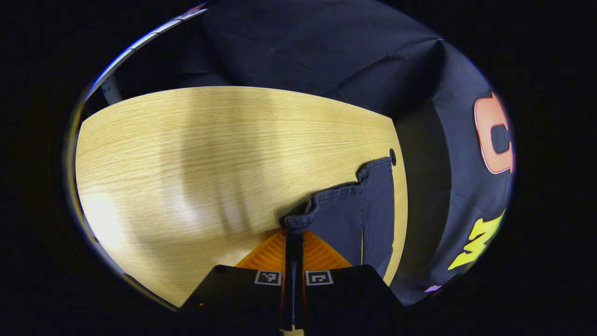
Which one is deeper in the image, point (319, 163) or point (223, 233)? Point (319, 163)
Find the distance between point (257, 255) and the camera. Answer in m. 0.090 m
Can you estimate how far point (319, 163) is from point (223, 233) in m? 0.144 m
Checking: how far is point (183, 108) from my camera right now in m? 0.094 m
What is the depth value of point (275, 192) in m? 0.147 m
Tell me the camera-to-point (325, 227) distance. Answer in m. 0.174 m
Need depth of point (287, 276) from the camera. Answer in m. 0.068 m
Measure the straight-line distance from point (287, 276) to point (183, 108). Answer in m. 0.169 m
